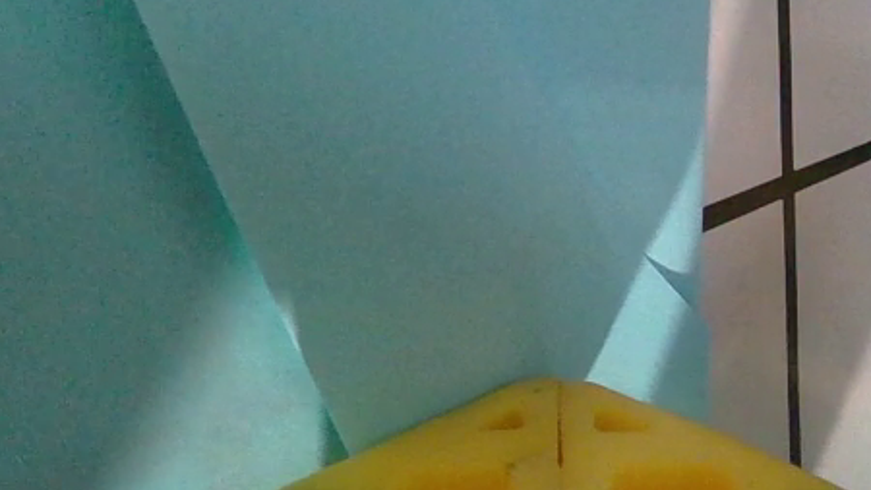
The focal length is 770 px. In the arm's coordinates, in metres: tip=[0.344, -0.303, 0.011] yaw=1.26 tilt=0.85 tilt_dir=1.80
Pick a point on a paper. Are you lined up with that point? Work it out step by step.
Paper: at (440, 93)
Where the gripper would land, going straight down: (532, 413)
Offset right in the picture ≈ -0.016 m
Offset up in the picture ≈ 0.040 m
Picture right, in the arm's axes = (cos(yaw), sin(yaw)) = (cos(1.26), sin(1.26)) = (0.306, 0.952)
Picture up, in the arm's axes = (-sin(yaw), cos(yaw)) = (-0.952, 0.306)
Move = offset right · picture right + offset up · picture up = -0.016 · (0.306, 0.952) + 0.040 · (-0.952, 0.306) = (-0.043, -0.003) m
Target = tip + move = (0.344, -0.303) + (-0.043, -0.003) = (0.301, -0.306) m
Length of the move = √((-0.043)² + (-0.003)²) = 0.043 m
Lined up (within 0.02 m)? 0.043 ≥ 0.02, so no
